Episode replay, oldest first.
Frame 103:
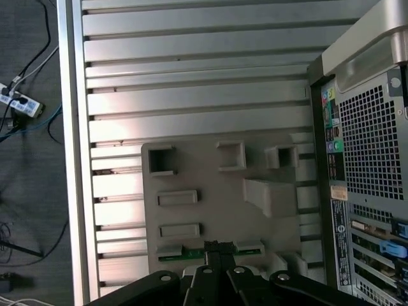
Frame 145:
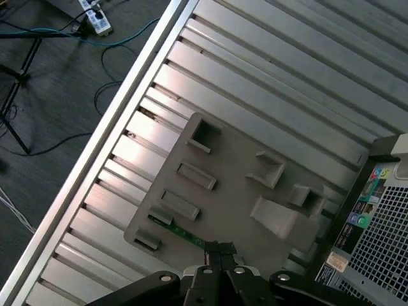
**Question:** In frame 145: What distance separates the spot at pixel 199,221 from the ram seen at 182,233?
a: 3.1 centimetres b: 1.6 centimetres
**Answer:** a

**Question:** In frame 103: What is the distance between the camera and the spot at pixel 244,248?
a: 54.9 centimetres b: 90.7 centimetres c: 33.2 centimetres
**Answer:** c

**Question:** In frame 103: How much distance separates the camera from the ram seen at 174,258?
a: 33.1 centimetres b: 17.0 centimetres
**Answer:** a

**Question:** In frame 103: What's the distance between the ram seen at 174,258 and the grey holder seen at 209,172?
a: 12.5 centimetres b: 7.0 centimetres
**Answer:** a

